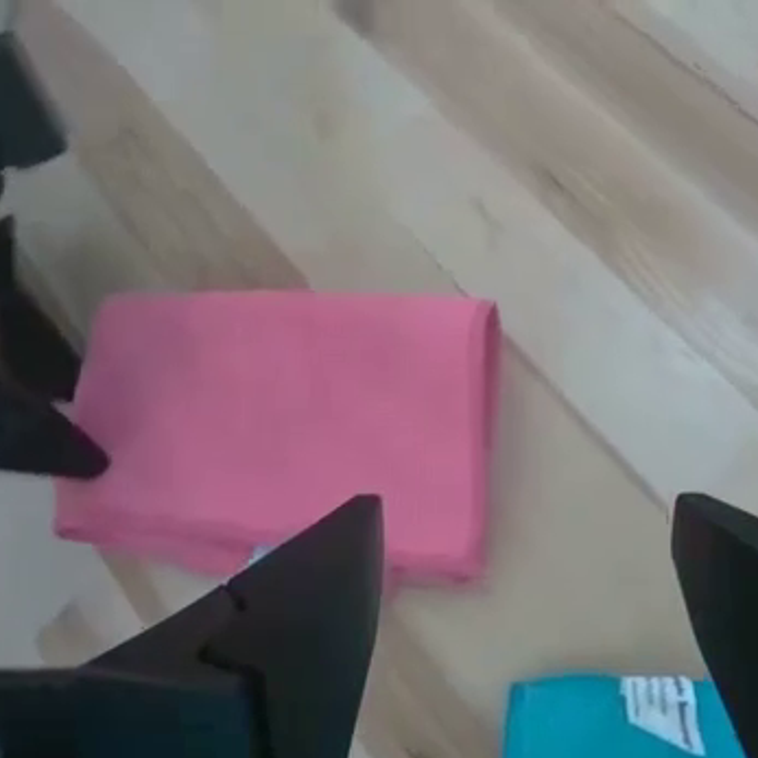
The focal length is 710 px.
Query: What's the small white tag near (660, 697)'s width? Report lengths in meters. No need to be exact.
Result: 0.02 m
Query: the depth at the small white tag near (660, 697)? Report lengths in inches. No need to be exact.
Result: 9 in
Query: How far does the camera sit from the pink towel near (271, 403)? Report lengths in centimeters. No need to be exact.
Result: 25 cm
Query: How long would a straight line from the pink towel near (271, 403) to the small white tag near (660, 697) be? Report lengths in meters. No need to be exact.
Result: 0.16 m
